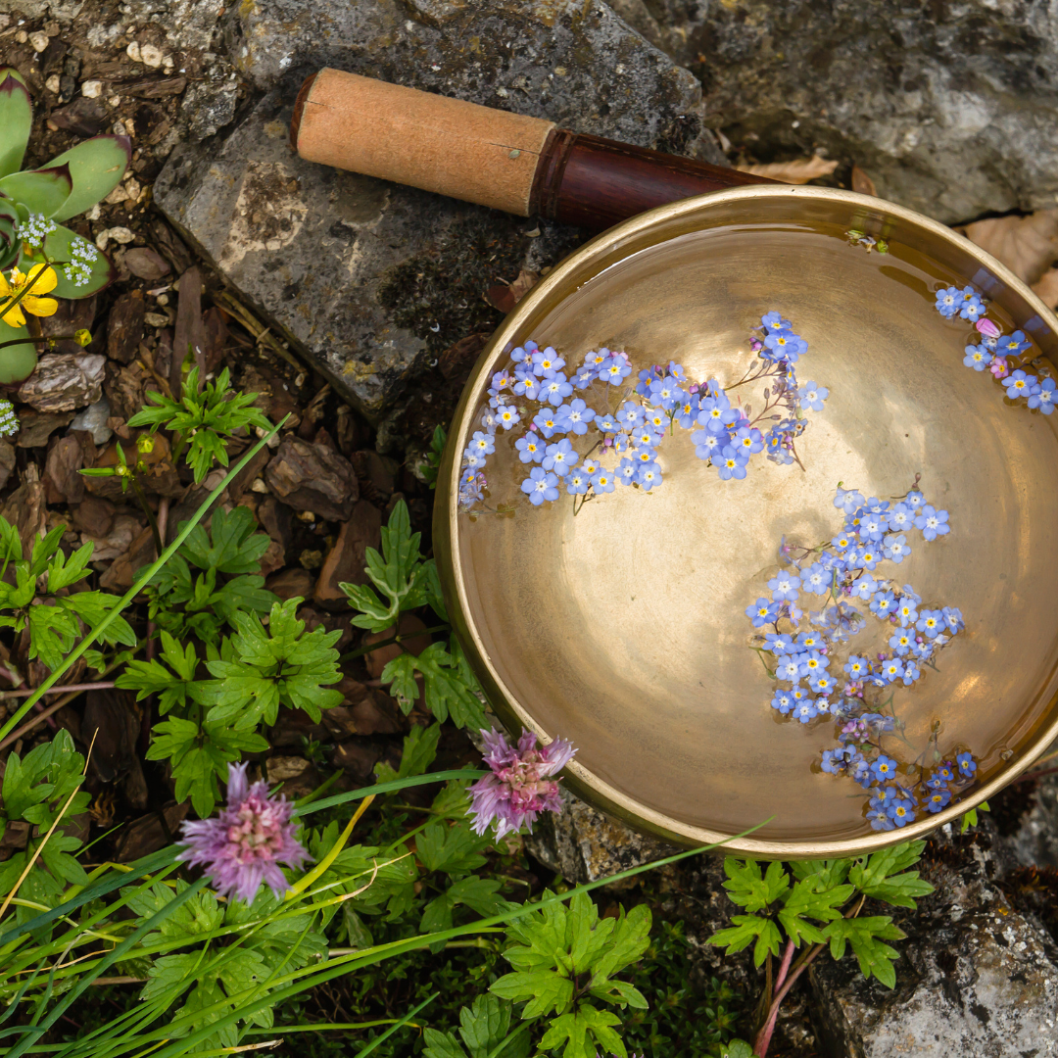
- width across the mallet leather-wrapped handle at <489, 154>: 2.4 cm
- the mallet leather-wrapped handle at <489, 154> distance from lens: 33.4 cm
- measured distance the mallet leather-wrapped handle at <489, 154> to the green leaf at <536, 991>: 21.5 cm
